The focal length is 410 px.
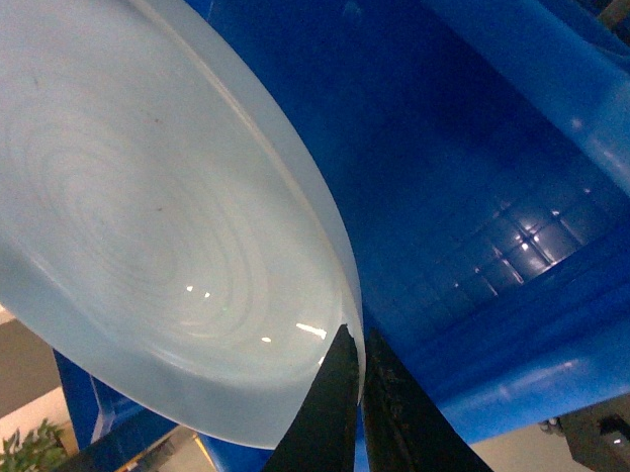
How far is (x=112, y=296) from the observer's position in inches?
6.94

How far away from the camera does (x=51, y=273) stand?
17.9cm

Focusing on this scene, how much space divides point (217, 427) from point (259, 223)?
0.325 ft

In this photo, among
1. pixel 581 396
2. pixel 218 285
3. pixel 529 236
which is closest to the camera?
pixel 581 396

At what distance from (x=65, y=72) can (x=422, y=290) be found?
0.295 m

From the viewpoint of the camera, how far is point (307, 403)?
0.072 m

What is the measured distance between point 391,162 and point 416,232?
0.195ft

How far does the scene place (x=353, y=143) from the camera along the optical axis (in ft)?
1.141

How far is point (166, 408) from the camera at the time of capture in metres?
0.171

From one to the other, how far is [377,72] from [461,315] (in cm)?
20.6

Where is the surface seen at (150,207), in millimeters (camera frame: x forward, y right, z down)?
(127, -52, -9)

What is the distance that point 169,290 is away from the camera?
15.3 cm

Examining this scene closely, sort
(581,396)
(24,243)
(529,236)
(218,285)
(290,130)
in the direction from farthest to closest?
(529,236)
(24,243)
(218,285)
(581,396)
(290,130)

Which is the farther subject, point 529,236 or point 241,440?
point 529,236

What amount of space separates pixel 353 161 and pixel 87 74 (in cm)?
26.9

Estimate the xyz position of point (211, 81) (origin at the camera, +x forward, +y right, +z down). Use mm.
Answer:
(74, -19, -28)

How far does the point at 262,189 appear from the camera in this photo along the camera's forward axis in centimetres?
10.0

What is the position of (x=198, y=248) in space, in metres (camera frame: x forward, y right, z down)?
(0.128, -0.036, 0.004)

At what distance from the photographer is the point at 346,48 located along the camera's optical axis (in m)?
0.317

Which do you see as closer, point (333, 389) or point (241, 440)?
point (333, 389)

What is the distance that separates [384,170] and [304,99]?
0.357ft

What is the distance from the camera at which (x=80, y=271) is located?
0.174 m

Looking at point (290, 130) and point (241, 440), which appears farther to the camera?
point (241, 440)
